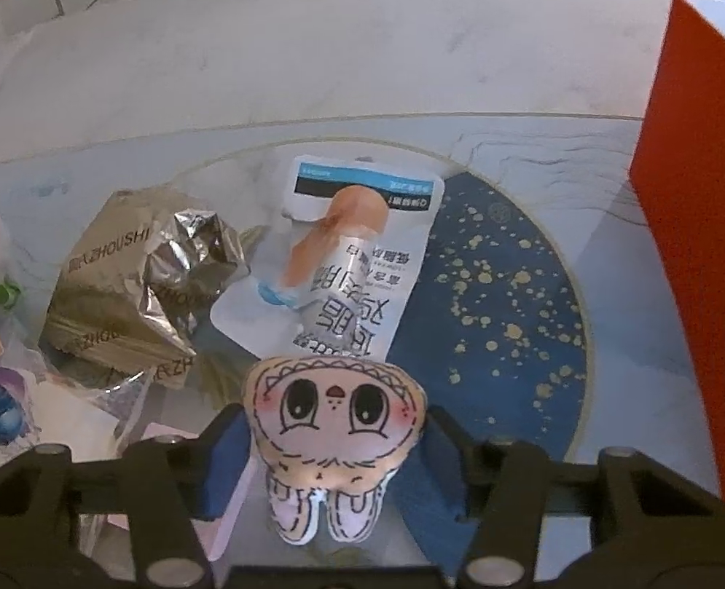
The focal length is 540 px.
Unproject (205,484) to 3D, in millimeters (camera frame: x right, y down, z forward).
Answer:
(-29, 35, 94)

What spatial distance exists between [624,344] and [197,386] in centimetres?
17.3

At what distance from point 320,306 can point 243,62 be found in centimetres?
25.2

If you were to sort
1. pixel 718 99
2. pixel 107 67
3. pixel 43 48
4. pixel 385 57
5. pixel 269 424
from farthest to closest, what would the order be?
pixel 43 48 > pixel 107 67 > pixel 385 57 > pixel 718 99 > pixel 269 424

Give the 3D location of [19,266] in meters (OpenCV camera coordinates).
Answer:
(-0.191, -0.016, 0.260)

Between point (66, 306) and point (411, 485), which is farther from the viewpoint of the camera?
point (66, 306)

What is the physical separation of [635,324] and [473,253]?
0.258 feet

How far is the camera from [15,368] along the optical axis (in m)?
0.164

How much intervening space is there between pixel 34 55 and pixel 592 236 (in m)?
0.546

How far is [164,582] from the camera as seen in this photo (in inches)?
2.09

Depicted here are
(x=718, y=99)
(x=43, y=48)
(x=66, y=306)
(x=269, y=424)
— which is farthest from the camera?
(x=43, y=48)

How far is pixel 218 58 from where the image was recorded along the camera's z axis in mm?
380

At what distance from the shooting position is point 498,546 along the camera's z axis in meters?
0.063

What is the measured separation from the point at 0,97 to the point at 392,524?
0.501 meters

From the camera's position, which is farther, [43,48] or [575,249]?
[43,48]

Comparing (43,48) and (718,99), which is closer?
(718,99)

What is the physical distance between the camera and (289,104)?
0.327 meters

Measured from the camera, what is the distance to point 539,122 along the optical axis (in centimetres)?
29.8

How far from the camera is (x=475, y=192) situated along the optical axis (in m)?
0.263

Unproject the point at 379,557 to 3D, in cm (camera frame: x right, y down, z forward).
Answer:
(0.6, 8.5, 16.1)

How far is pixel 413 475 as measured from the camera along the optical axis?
0.584 feet

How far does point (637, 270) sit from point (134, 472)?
0.221 metres

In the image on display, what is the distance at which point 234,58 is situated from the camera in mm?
376
